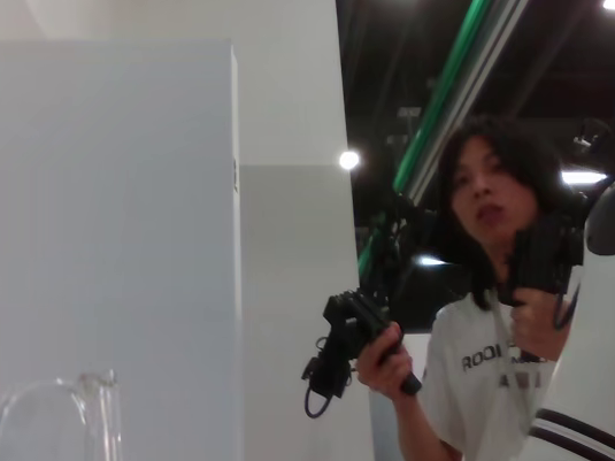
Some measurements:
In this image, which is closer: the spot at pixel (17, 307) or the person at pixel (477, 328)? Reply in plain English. Out of the spot at pixel (17, 307) and the person at pixel (477, 328), closest to the camera is the spot at pixel (17, 307).
